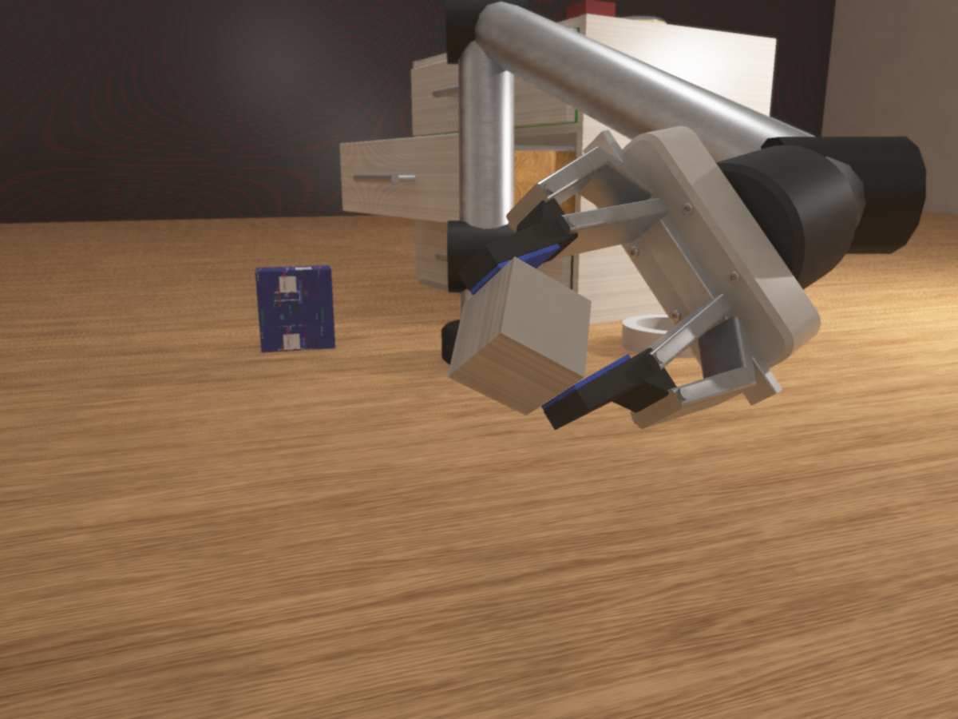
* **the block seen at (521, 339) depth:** 220 mm.
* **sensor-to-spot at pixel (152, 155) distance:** 2777 mm.
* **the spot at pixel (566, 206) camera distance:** 859 mm.
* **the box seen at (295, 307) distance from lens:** 757 mm.
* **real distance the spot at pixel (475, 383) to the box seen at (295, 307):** 553 mm.
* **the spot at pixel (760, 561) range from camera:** 352 mm.
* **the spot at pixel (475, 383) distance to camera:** 240 mm.
